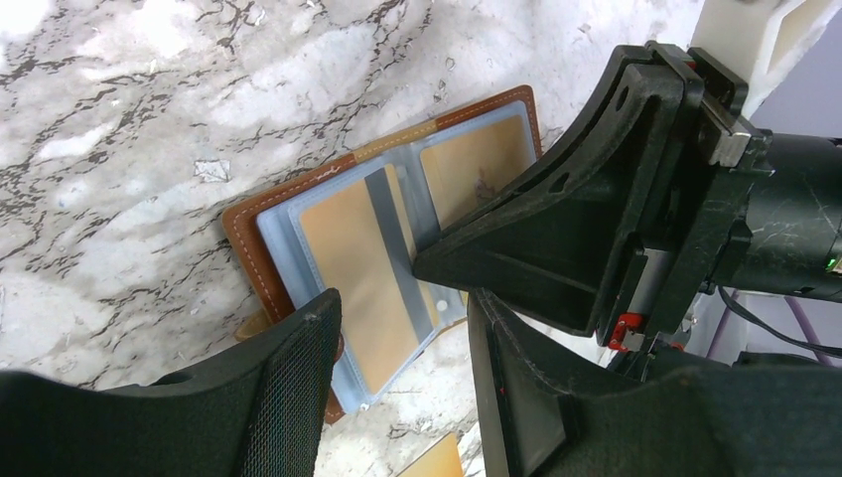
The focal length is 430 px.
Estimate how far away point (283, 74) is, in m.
0.16
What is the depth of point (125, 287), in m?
0.14
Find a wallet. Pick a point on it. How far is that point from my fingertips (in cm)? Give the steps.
Where the fingertips would meet: at (404, 297), depth ≈ 14.9 cm
Wallet: at (332, 231), depth ≈ 16.6 cm
Forward = object depth - fingertip depth = 16.6 - 14.9 = 1.7 cm
Right of the fingertips ≈ -2.9 cm
Down from the fingertips ≈ -2.3 cm
Total distance = √(forward² + right² + down²) = √(1.7² + (-2.9)² + (-2.3)²) = 4.1 cm
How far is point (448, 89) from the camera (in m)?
0.21
